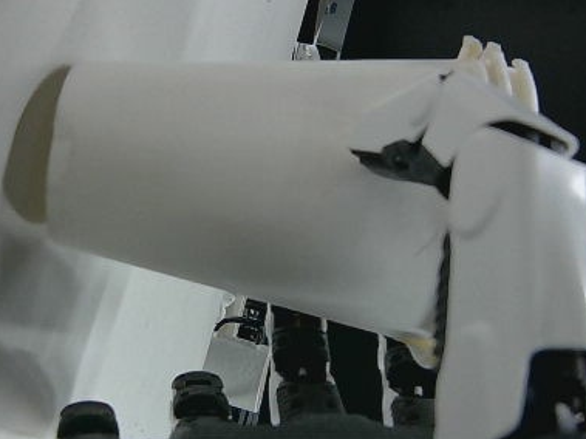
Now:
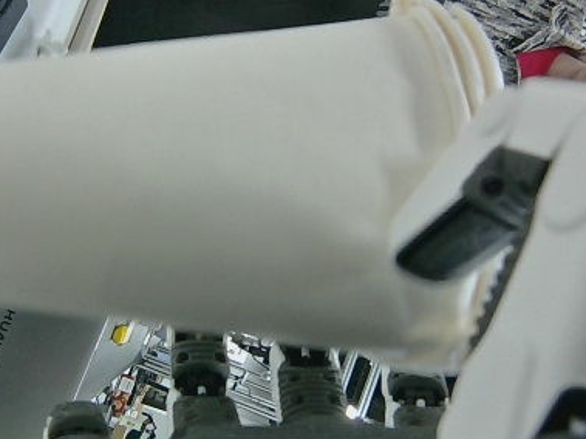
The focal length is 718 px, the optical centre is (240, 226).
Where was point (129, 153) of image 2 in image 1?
out of view
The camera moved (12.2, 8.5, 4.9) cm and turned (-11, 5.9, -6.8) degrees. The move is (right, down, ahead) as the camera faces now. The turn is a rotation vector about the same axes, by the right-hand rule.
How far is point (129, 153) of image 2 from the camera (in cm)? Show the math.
Same point in image 1: out of view, so can't triangulate
Depth by eye: about 18.0 cm
